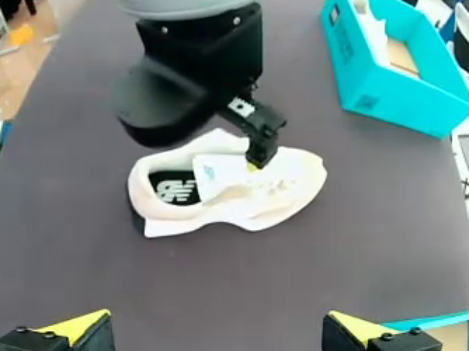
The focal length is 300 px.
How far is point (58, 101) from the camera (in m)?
0.477
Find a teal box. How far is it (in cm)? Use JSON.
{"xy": [431, 103], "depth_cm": 45.7}
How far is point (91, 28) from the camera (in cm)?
55.3
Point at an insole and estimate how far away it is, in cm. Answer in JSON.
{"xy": [173, 186], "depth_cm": 39.9}
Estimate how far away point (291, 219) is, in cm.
44.8
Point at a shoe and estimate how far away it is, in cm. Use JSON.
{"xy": [238, 197], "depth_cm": 37.3}
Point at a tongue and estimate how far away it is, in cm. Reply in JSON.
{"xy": [219, 171], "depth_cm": 37.1}
